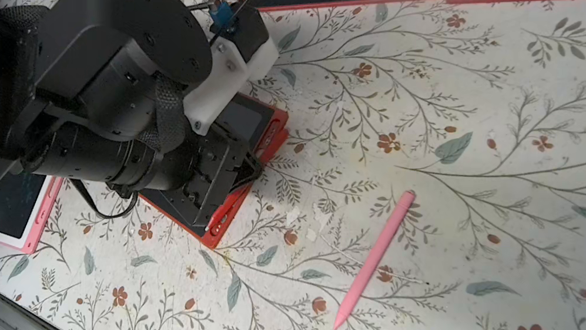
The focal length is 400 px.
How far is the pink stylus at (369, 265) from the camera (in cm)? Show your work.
Actual size ≈ 12.0 cm
Opposite edges: (334, 329), (411, 191)
Size in the image = √((411 − 334)² + (329 − 191)²) = 158 px
Distance from the camera = focal length × actual size ÷ size in the image = 400 × 12.0 ÷ 158 = 30.4 cm
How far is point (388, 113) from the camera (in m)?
0.355
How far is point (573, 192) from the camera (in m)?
0.281
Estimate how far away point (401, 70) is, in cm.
36.5
